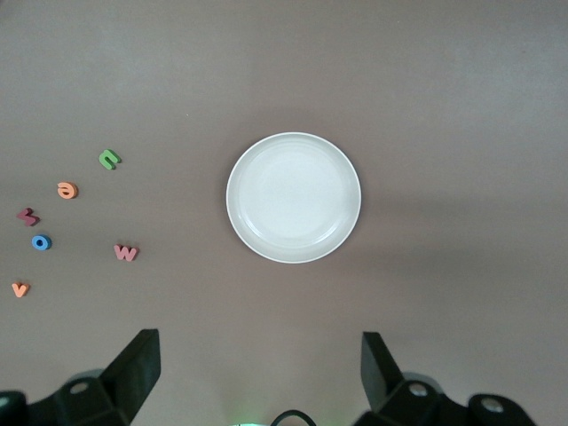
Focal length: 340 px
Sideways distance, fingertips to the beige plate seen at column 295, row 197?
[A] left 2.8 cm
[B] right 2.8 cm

B

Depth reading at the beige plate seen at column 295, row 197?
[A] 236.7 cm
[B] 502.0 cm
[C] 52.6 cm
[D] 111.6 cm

C

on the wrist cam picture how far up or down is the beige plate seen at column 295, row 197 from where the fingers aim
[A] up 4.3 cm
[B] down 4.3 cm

A

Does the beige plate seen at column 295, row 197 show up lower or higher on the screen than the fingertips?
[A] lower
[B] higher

B

